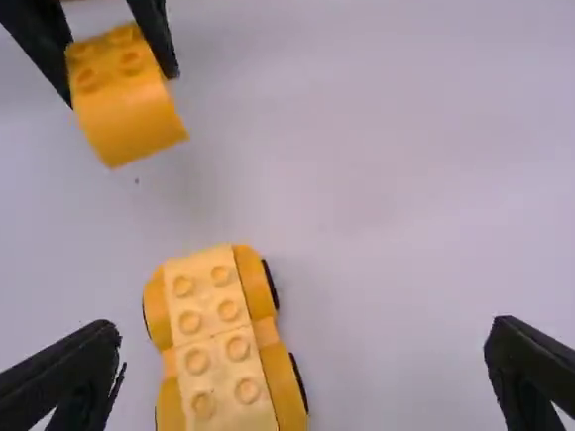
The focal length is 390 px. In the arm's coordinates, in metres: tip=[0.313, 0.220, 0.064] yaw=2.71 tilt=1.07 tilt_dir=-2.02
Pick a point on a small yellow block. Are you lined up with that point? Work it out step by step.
Small yellow block: at (124, 108)
Where the gripper would land if lowered vertically: (301, 391)
Offset right in the image: about -0.063 m
Offset up in the image: about 0.077 m
Image right, in the arm's axes = (cos(yaw), sin(yaw)) = (cos(2.71), sin(2.71)) = (-0.908, 0.418)
Image up, in the arm's axes = (-sin(yaw), cos(yaw)) = (-0.418, -0.908)
Move = offset right * image right + offset up * image up = -0.063 * (-0.908, 0.418) + 0.077 * (-0.418, -0.908) = (0.025, -0.096) m
New position = tip + move = (0.313, 0.220) + (0.025, -0.096) = (0.338, 0.124) m
Distance to move = sqrt(0.025^2 + (-0.096)^2) = 0.099 m
Lined up (within 0.02 m)? 0.099 >= 0.02, so no
